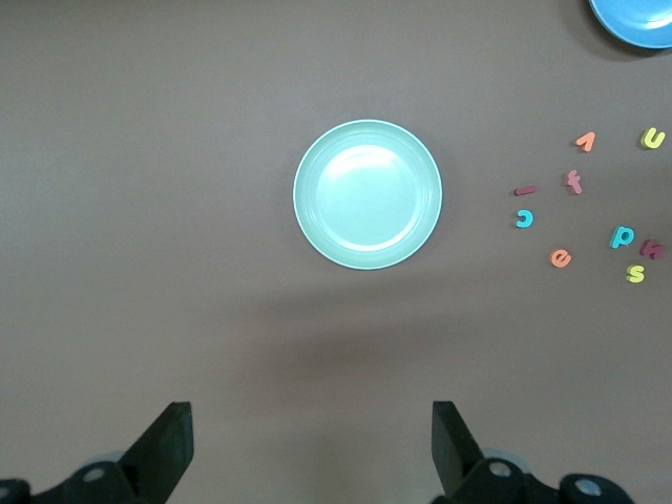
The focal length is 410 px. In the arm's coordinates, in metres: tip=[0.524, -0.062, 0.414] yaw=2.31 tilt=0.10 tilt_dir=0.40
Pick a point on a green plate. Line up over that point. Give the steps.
Green plate: pixel (368, 183)
Spot straight below the gripper: (341, 249)
Gap right in the image ≈ 0.038 m
Gap up in the image ≈ 0.089 m
Image right, in the arm's axes = (cos(yaw), sin(yaw)) = (cos(2.31), sin(2.31)) = (-0.674, 0.739)
Image up, in the arm's axes = (-sin(yaw), cos(yaw)) = (-0.739, -0.674)
Move = gap right · image right + gap up · image up = 0.038 · (-0.674, 0.739) + 0.089 · (-0.739, -0.674) = (-0.091, -0.032) m
Goal = tip + move = (0.524, -0.062) + (-0.091, -0.032) = (0.433, -0.094) m
Length of the move = √((-0.091)² + (-0.032)²) = 0.096 m
Already lined up (within 0.02 m)? 0.096 ≥ 0.02, so no
